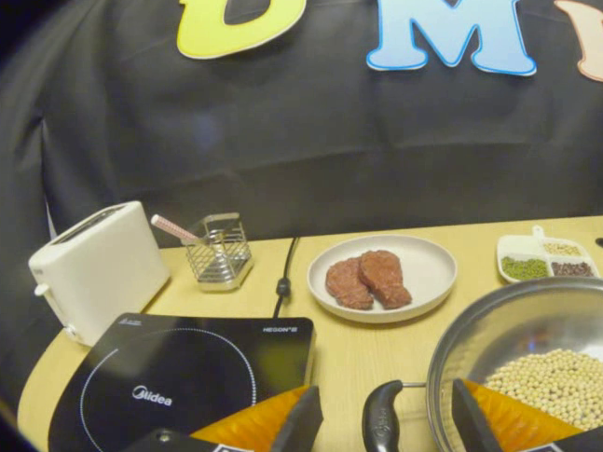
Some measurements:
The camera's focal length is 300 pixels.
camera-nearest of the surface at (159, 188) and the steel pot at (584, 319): the steel pot at (584, 319)
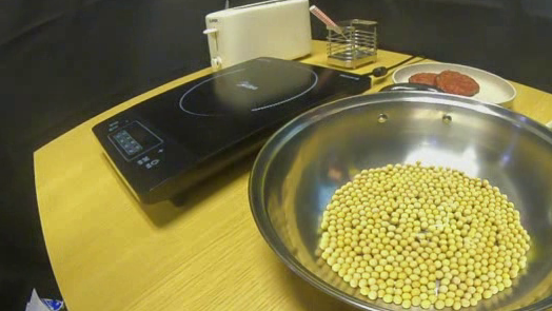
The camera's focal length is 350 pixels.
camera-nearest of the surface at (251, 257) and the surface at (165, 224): the surface at (251, 257)
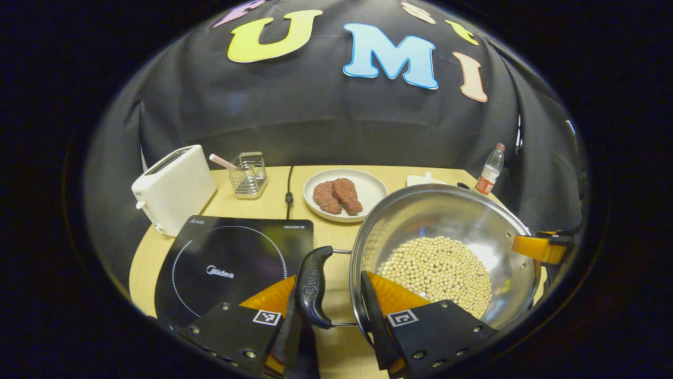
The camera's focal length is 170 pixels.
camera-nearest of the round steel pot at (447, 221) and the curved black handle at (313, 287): the curved black handle
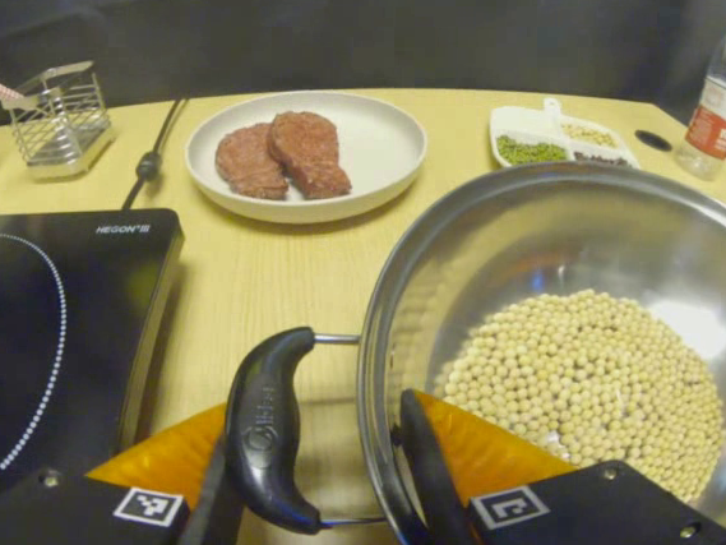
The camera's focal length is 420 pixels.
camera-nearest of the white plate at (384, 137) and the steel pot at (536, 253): the steel pot
